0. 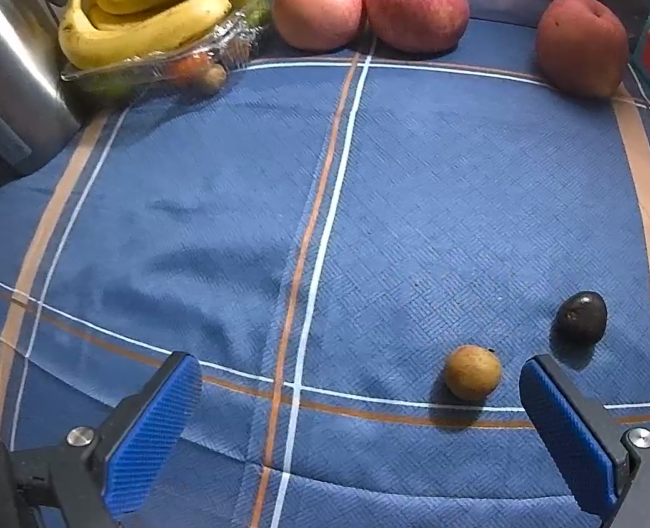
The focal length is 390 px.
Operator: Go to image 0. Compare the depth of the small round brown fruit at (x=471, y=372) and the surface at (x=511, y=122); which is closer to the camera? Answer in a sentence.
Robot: Of the small round brown fruit at (x=471, y=372) and the surface at (x=511, y=122), nearest the camera position is the small round brown fruit at (x=471, y=372).
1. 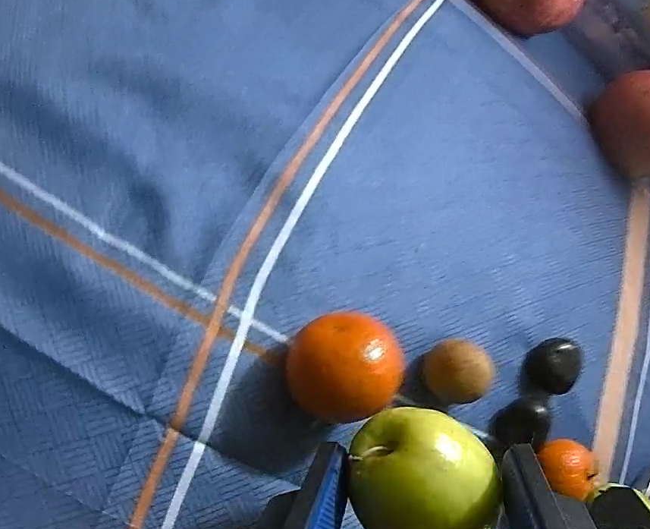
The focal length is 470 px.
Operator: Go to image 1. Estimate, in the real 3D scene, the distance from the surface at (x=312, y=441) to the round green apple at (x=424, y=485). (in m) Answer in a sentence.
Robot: The vector from the surface at (x=312, y=441) to the round green apple at (x=424, y=485) has a length of 0.066 m.
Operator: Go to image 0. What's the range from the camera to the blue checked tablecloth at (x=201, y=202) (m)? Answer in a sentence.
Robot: The blue checked tablecloth at (x=201, y=202) lies at roughly 0.233 m from the camera.
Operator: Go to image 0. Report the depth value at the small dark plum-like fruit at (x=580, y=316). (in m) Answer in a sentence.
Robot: The z-distance from the camera to the small dark plum-like fruit at (x=580, y=316) is 0.151 m.
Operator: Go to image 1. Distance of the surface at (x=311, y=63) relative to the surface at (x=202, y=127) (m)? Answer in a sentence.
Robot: The vector from the surface at (x=202, y=127) to the surface at (x=311, y=63) has a length of 0.059 m.
